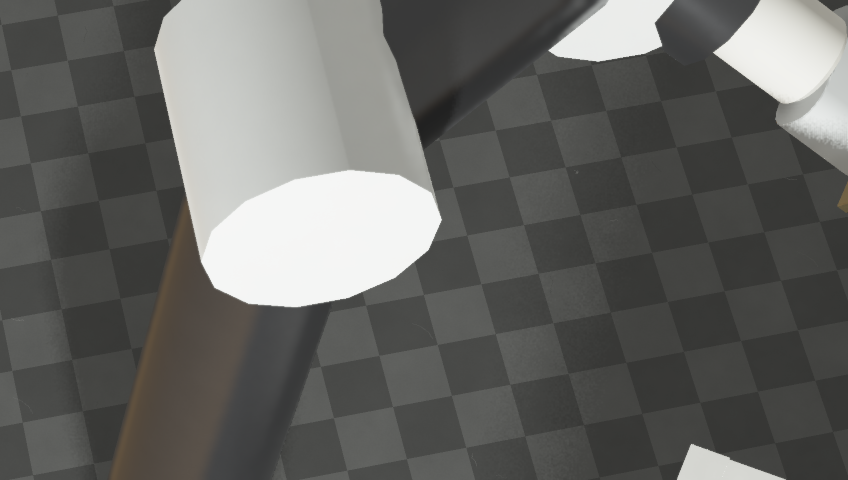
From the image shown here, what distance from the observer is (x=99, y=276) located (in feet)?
5.969

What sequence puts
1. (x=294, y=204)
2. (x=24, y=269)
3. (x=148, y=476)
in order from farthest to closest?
(x=24, y=269), (x=148, y=476), (x=294, y=204)

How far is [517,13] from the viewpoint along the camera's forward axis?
1.289 metres

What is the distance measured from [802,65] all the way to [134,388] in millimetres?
310

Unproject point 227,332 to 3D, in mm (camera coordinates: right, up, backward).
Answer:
(-77, -36, -1299)

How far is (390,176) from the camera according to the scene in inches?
47.06

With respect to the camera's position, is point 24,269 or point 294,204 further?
point 24,269

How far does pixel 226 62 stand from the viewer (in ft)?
3.994

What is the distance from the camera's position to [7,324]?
1801 mm

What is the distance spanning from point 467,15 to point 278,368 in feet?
0.541

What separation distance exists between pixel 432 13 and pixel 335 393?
0.553 meters

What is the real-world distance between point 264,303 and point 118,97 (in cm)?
65.1

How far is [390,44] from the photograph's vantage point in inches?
48.96

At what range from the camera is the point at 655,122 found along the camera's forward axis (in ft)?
6.192

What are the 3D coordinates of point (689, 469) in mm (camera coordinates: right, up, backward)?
(101, -87, -1269)

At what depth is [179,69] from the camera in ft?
4.052

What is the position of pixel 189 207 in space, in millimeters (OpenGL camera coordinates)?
(-86, 12, -1227)

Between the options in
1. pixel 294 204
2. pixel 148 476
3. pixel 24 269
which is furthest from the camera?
pixel 24 269

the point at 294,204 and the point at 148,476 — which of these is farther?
the point at 148,476

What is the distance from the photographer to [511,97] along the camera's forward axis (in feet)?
6.210

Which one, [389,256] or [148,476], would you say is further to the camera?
[148,476]

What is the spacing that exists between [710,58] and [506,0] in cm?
64.2

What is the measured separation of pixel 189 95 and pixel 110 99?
66.2cm
